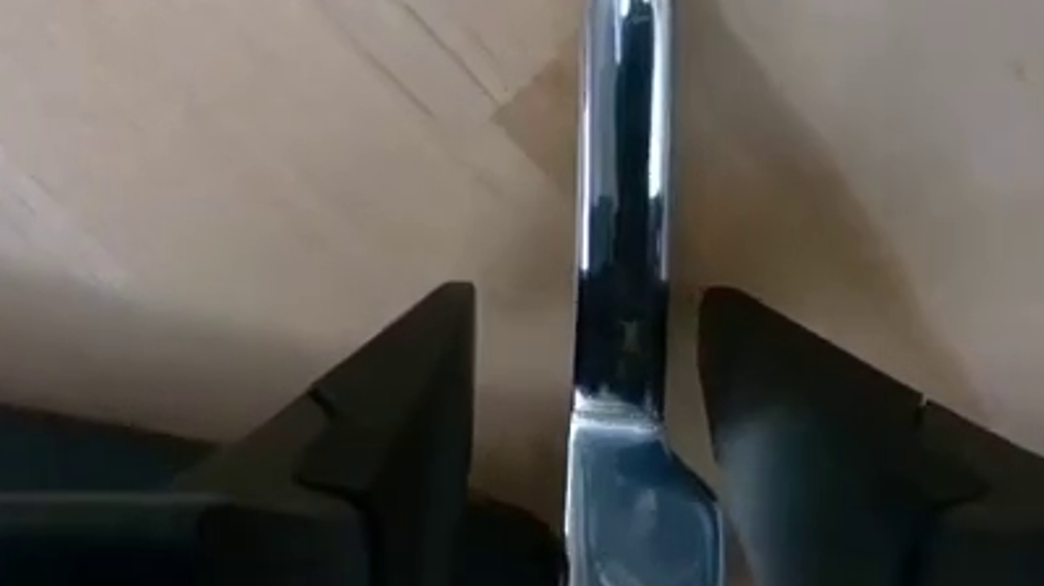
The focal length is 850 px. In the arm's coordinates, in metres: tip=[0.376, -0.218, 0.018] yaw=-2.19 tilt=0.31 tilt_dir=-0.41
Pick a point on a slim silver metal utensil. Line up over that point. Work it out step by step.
Slim silver metal utensil: at (644, 524)
Going straight down, the gripper lands at: (592, 340)
Offset right in the image ≈ 0.006 m
Offset up in the image ≈ -0.021 m
Image right, in the arm's axes = (cos(yaw), sin(yaw)) = (cos(-2.19), sin(-2.19)) = (-0.580, -0.814)
Image up, in the arm's axes = (-sin(yaw), cos(yaw)) = (0.814, -0.580)
Move = offset right × image right + offset up × image up = 0.006 × (-0.580, -0.814) + (-0.021) × (0.814, -0.580) = (-0.021, 0.007) m
Goal = tip + move = (0.376, -0.218) + (-0.021, 0.007) = (0.355, -0.211) m
Distance to move = √((-0.021)² + 0.007²) = 0.022 m
Lined up to begin with (within 0.02 m)? 0.022 ≥ 0.02, so no
